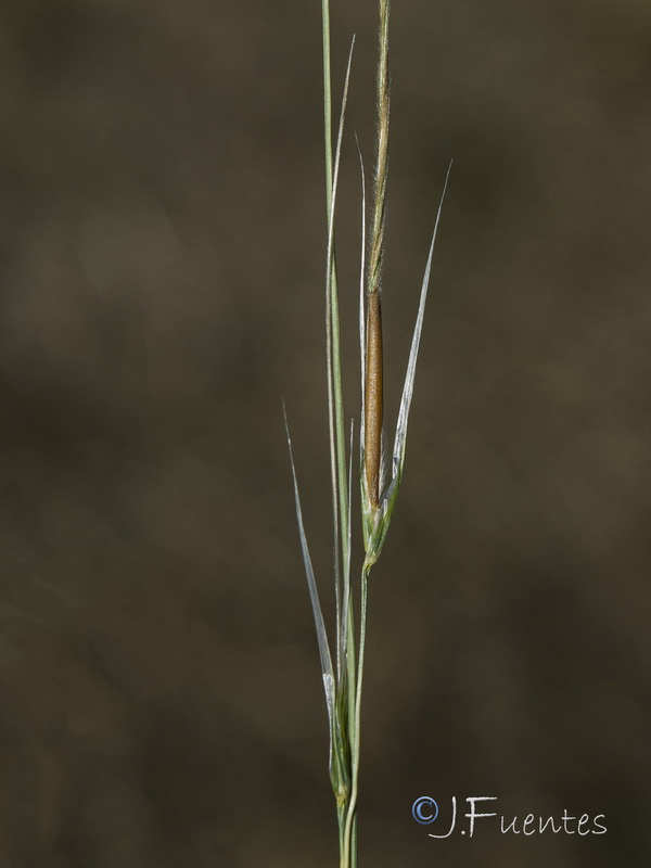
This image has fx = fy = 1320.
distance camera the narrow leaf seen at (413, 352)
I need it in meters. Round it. 0.06 m
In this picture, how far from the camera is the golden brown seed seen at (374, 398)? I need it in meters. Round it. 0.06 m
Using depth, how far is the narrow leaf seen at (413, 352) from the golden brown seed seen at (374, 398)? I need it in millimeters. 4 mm
